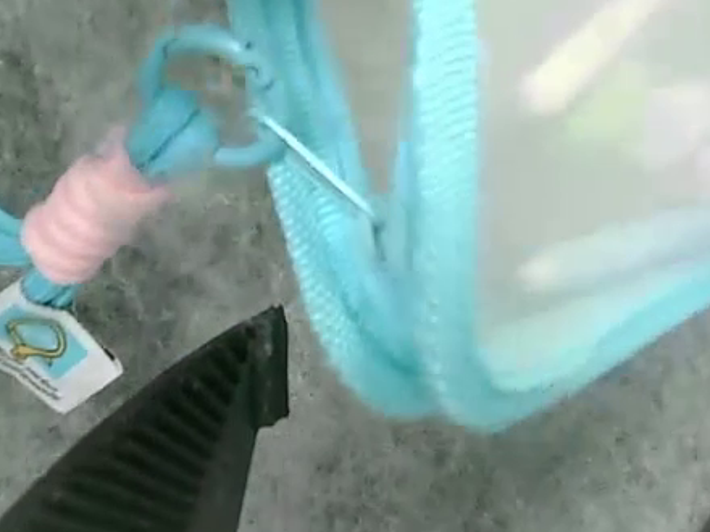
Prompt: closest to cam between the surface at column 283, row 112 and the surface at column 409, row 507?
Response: surface at column 283, row 112

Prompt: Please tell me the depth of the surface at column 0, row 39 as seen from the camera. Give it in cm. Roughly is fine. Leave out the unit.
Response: 18

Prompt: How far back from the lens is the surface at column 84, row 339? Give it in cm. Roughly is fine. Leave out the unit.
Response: 17

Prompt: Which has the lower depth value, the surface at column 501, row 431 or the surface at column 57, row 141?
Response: surface at column 57, row 141

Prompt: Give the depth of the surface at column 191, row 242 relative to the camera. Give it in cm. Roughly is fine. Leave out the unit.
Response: 19

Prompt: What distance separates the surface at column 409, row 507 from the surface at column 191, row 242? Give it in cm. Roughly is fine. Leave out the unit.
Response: 10

